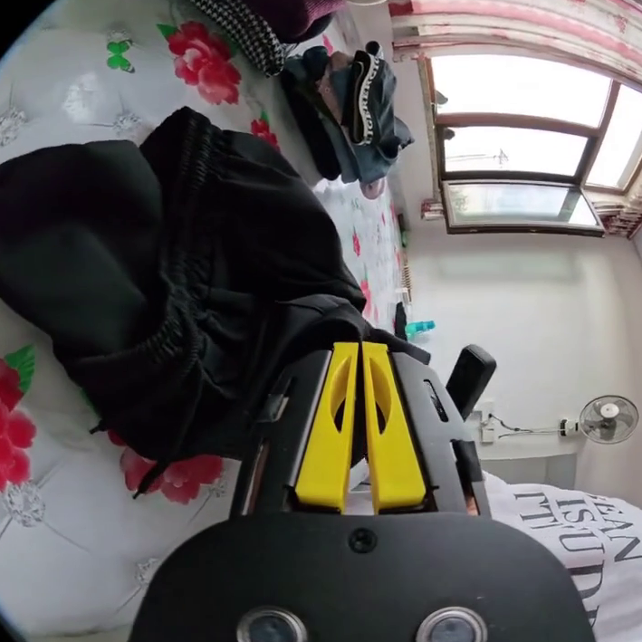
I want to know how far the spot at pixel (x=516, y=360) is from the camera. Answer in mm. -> 1785 mm
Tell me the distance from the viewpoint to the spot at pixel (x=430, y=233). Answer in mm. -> 2549 mm
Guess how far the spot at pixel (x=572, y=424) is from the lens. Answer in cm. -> 133.3 cm
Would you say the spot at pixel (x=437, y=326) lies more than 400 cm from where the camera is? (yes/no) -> no
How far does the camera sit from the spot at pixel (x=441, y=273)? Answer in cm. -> 235.4 cm
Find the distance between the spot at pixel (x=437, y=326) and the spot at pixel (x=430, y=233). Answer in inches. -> 42.9 in
